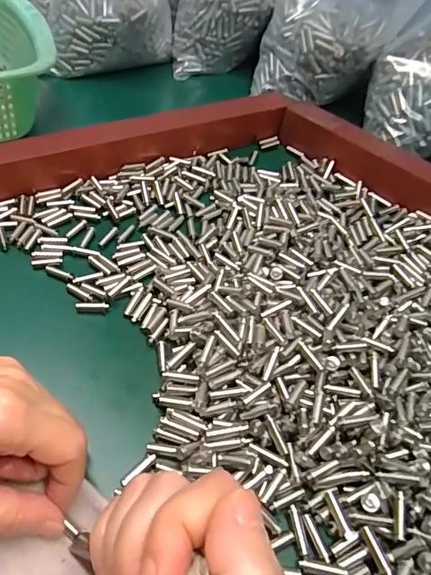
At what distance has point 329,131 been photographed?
1.359 feet

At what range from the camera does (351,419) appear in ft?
0.86

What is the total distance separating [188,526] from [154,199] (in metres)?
0.27

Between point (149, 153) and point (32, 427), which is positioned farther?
point (149, 153)

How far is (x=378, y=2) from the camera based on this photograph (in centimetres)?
42.0

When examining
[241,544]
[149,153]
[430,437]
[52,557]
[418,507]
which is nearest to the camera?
[241,544]

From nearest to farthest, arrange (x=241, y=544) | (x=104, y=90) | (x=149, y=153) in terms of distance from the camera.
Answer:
(x=241, y=544), (x=149, y=153), (x=104, y=90)

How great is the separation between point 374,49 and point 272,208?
0.20 m

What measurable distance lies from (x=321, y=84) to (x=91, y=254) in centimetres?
29.5

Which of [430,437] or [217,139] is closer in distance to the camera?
[430,437]

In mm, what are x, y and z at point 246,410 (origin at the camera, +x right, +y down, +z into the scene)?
(16, 65, 259)

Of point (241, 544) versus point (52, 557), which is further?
point (52, 557)

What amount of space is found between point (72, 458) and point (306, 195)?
28.2 centimetres

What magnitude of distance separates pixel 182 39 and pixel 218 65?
50 mm

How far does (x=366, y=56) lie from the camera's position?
0.43 m

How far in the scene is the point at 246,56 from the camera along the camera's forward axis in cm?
52.5

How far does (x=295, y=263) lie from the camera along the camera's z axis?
13.00 inches

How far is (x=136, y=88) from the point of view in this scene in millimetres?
518

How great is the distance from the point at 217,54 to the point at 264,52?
6.0 cm

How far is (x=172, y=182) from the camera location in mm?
384

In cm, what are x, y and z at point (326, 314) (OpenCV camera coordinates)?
(6.9, 1.6, 30.4)

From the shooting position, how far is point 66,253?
32.6 centimetres

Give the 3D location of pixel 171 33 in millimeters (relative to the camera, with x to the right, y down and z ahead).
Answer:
(-50, -290, 508)
